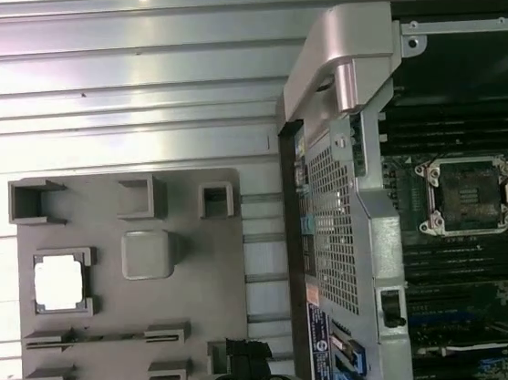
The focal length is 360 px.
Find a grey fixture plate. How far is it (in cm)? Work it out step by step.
Position in the image: (202, 293)
Edges: (20, 285), (244, 275)
Size in pixels = √((244 - 20)² + (285 - 275)²) = 224 px
Actual size ≈ 21.7 cm
Distance from the camera = focal length × actual size / size in pixels = 360 × 21.7 / 224 = 34.9 cm
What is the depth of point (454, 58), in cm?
24.7
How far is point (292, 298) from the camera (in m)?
0.343
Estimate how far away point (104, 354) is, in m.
0.347
